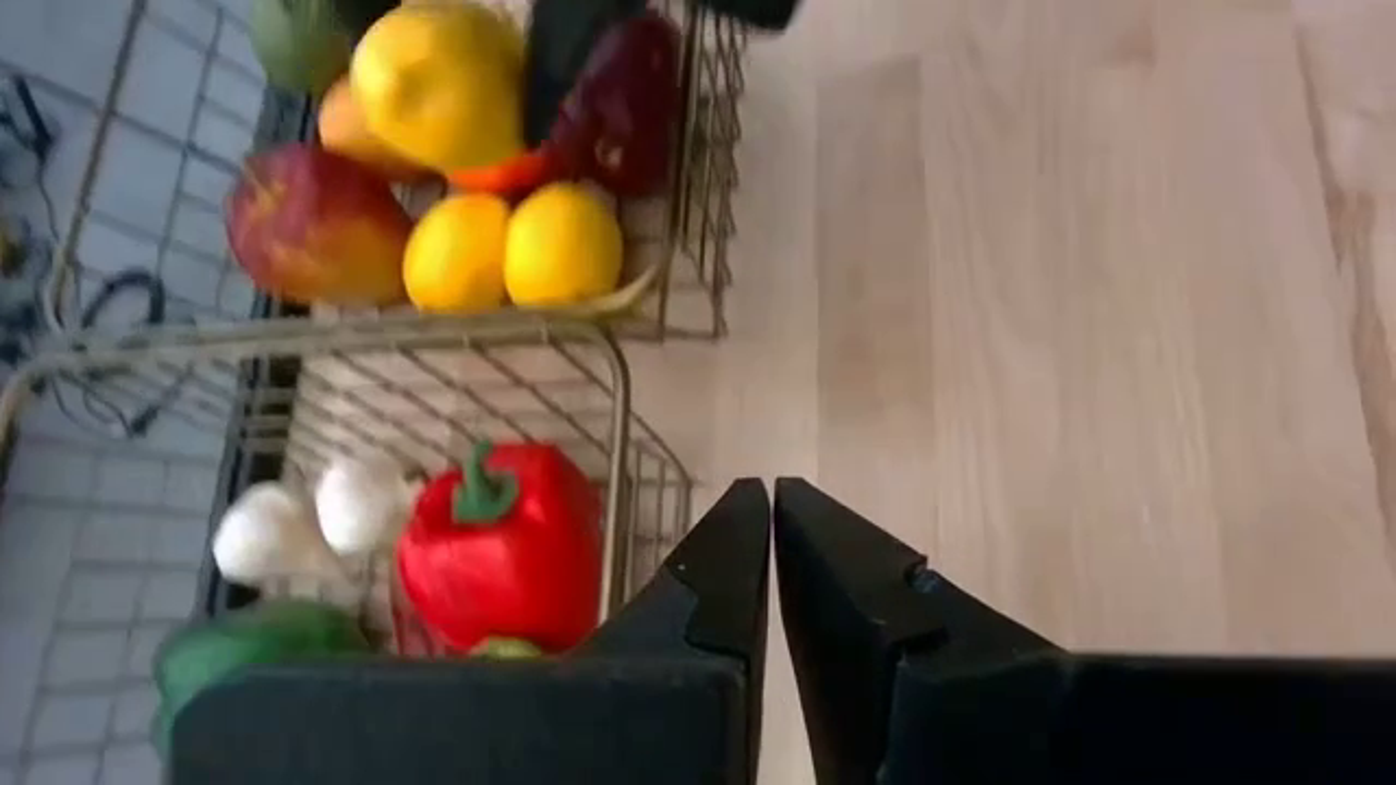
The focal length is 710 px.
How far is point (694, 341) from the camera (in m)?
0.33
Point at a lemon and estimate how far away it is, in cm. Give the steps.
Position in the image: (563, 249)
Endpoints: (507, 245), (622, 245)
Span in pixels = 622 - 507 = 115 px
Physical span ≈ 5.1 cm
Distance from the camera = focal length × physical span / span in pixels = 710 × 5.1 / 115 = 31.5 cm
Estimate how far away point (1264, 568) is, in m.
0.24
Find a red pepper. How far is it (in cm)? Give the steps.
Position in the image: (502, 541)
Endpoints: (499, 445), (499, 637)
Span in pixels = 637 - 445 = 192 px
Physical span ≈ 7.3 cm
Distance from the camera = focal length × physical span / span in pixels = 710 × 7.3 / 192 = 27.0 cm
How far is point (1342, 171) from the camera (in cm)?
25.6
